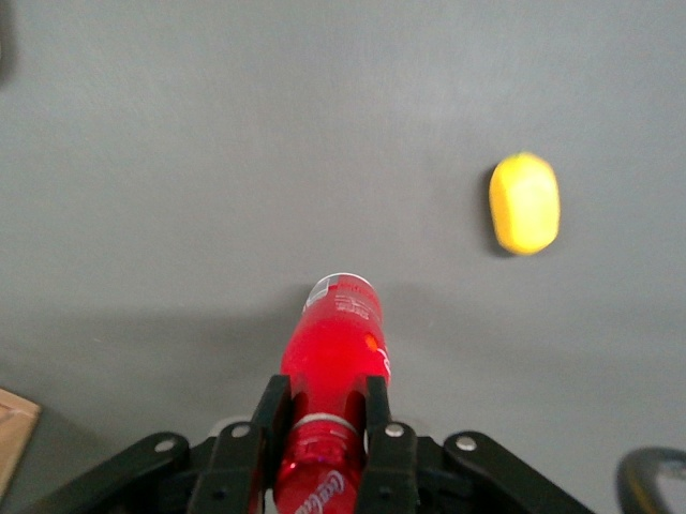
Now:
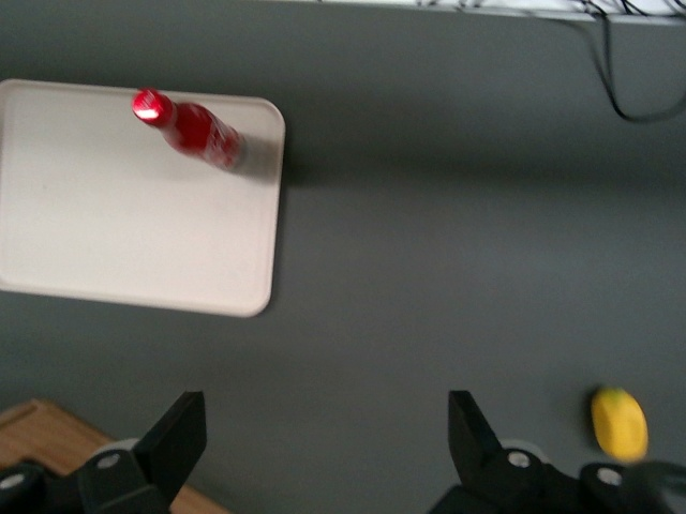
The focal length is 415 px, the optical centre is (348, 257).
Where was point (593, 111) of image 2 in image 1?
out of view
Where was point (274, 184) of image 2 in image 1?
out of view
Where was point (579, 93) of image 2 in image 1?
out of view
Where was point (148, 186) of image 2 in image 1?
out of view
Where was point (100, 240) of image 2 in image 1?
out of view
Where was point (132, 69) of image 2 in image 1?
out of view
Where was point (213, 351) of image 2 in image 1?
out of view
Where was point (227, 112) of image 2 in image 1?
out of view
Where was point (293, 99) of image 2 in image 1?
out of view
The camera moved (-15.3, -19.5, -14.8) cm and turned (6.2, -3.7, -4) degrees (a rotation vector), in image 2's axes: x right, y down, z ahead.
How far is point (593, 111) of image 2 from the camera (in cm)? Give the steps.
Match in image 1: out of view, so can't triangulate
Depth ≈ 50.1 cm
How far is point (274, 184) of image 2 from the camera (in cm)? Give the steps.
Match in image 1: out of view, so can't triangulate
Depth ≈ 51.6 cm
